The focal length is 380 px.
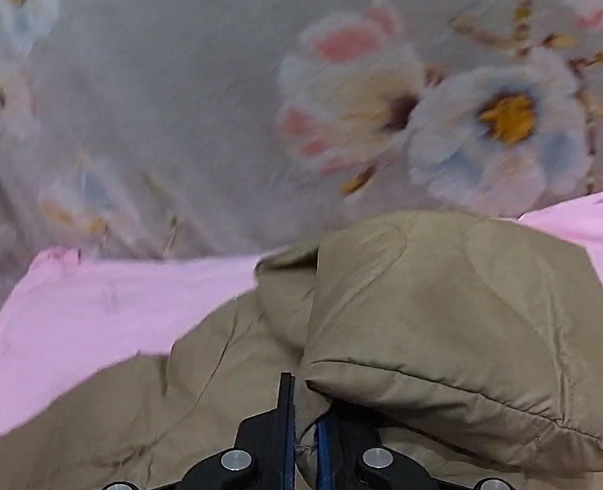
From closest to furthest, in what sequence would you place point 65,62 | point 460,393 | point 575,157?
point 460,393 → point 575,157 → point 65,62

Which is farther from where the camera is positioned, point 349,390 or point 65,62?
point 65,62

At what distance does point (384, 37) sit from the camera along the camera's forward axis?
330 mm

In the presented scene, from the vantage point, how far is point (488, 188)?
0.404 m

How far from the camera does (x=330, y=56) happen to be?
356 mm

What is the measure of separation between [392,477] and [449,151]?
15.31 inches

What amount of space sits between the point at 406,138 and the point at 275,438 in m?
0.375

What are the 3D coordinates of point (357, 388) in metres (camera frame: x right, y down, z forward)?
(0.014, 0.035, 0.087)

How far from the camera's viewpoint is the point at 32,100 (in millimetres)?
462

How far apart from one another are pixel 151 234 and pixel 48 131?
254 millimetres

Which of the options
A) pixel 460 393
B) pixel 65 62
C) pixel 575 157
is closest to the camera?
pixel 460 393

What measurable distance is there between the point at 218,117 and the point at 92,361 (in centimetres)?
33.9

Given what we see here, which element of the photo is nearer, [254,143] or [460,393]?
[460,393]

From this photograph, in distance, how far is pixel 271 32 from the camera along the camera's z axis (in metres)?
0.350

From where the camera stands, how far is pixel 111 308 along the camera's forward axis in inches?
19.53

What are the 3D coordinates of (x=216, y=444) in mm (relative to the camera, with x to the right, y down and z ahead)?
(-64, 147, 250)

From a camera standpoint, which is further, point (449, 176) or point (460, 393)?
point (449, 176)

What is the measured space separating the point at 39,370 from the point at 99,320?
0.116 metres

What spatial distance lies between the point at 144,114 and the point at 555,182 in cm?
50.8

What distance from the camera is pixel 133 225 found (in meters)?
0.576

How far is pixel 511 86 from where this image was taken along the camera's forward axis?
0.322 meters

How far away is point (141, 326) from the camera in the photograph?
17.88 inches

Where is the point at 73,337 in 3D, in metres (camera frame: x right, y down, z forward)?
(-0.320, 0.120, 0.453)
